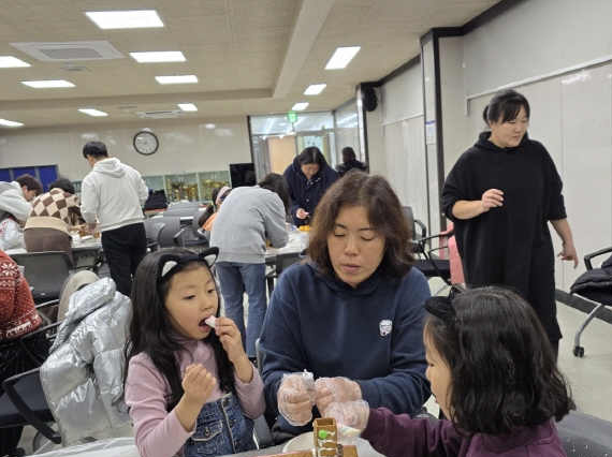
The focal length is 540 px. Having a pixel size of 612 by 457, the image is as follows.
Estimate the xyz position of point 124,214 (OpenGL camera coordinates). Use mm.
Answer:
(-1573, 120, -4852)

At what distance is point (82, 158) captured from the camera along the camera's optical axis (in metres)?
13.1

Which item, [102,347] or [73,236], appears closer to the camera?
[102,347]

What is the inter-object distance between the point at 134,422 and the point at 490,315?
0.83 m

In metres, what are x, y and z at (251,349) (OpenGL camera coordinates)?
(-0.37, -0.84, -3.75)

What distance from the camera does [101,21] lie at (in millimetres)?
5123

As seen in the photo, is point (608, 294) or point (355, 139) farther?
point (355, 139)

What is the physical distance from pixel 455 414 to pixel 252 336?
9.79ft

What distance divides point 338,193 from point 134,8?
13.4ft

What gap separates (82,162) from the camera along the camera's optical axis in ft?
43.0

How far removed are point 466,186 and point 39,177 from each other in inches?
498

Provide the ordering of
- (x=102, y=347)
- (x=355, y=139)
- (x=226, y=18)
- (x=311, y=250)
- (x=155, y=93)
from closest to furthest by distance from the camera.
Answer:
(x=311, y=250)
(x=102, y=347)
(x=226, y=18)
(x=155, y=93)
(x=355, y=139)

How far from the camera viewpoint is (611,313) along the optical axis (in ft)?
12.6

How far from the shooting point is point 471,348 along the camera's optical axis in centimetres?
85

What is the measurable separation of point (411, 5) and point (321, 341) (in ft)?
14.4

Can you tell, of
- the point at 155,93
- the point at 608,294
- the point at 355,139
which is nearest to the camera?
the point at 608,294

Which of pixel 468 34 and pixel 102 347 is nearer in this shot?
pixel 102 347

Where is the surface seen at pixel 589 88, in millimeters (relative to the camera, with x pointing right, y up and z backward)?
(2092, 1032, -3908)

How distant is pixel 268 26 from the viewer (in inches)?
220

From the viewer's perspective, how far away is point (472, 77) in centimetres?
585

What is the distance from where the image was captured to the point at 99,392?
195 centimetres

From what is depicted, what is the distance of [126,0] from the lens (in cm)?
456

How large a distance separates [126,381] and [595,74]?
12.7 feet
